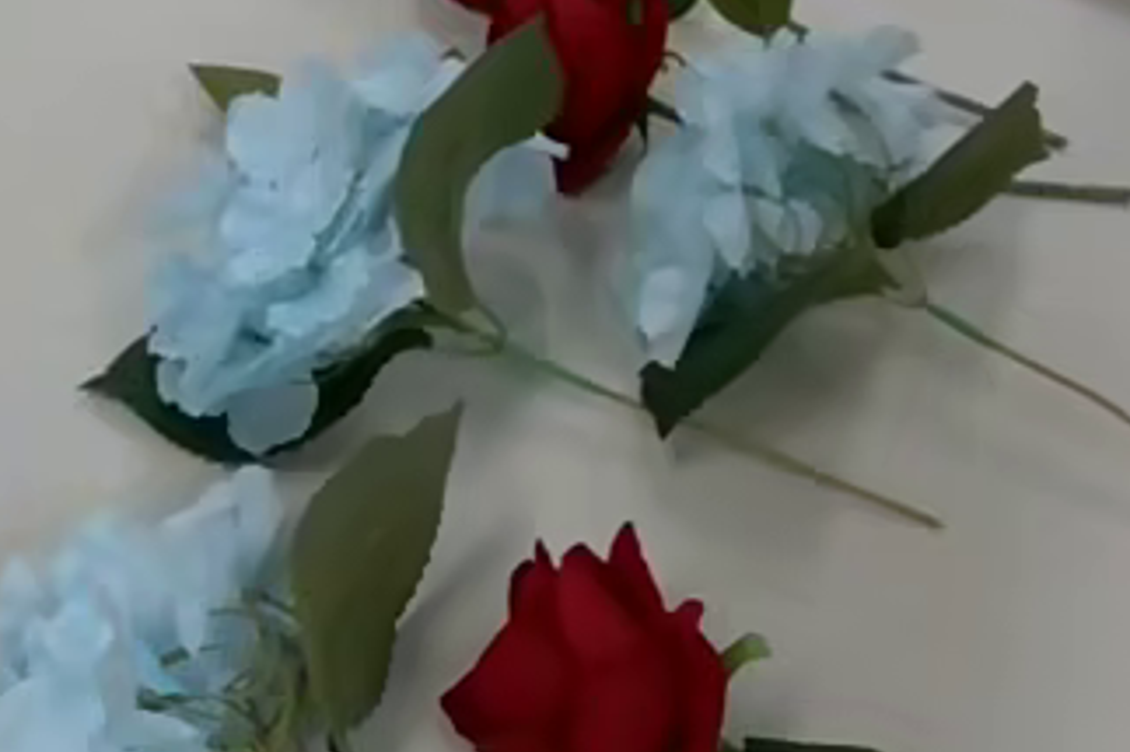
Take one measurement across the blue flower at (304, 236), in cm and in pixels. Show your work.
Actual size ≈ 14.8 cm
Edge pixels: (196, 414), (426, 38)
Apparent size = √((426 − 196)² + (414 − 38)²) = 441 px
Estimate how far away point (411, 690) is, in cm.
43.4
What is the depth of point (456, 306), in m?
0.463
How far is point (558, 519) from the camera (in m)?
0.477
